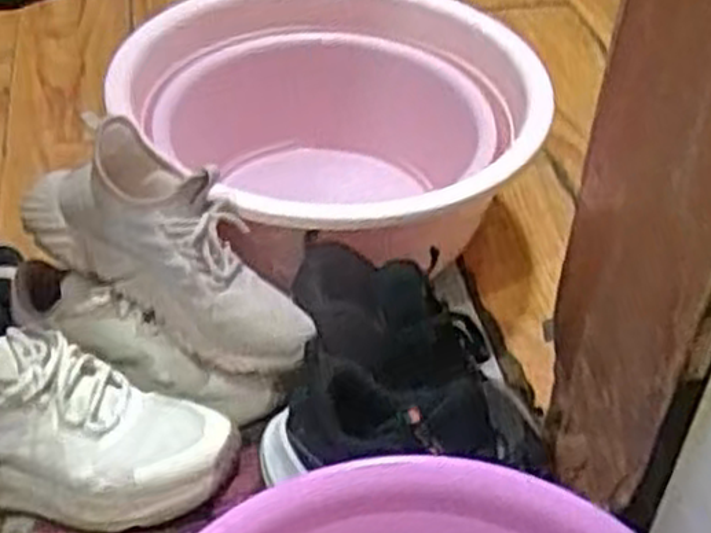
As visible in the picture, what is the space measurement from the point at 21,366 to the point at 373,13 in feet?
1.716

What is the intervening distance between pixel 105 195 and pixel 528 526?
1.245 ft

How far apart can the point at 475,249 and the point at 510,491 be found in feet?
1.461

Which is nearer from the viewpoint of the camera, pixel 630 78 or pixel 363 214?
pixel 630 78

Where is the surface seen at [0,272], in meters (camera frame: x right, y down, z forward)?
(-0.294, 0.005, 0.840)

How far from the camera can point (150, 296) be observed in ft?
2.478

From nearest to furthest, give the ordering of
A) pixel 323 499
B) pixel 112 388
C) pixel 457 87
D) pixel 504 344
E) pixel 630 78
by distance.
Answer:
1. pixel 323 499
2. pixel 630 78
3. pixel 112 388
4. pixel 504 344
5. pixel 457 87

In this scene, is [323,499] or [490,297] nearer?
[323,499]

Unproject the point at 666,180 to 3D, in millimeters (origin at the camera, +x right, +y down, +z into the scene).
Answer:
(164, -46, 554)

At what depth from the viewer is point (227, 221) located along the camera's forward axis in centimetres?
77.2

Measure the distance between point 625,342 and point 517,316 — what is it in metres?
0.337

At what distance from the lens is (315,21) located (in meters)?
1.037

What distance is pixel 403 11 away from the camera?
1.038 metres

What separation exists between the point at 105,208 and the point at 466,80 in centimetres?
43.7

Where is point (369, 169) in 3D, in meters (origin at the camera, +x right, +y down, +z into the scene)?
(0.014, -0.102, 1.084)

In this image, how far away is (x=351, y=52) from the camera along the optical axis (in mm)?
1038

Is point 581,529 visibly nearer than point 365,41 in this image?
Yes

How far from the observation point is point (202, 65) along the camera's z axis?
3.297 feet

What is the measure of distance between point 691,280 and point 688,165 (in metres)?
0.058

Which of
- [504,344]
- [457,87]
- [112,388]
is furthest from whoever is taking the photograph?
[457,87]

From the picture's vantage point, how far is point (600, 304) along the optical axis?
0.642 m

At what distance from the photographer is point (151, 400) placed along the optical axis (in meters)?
0.743

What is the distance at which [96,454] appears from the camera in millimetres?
704
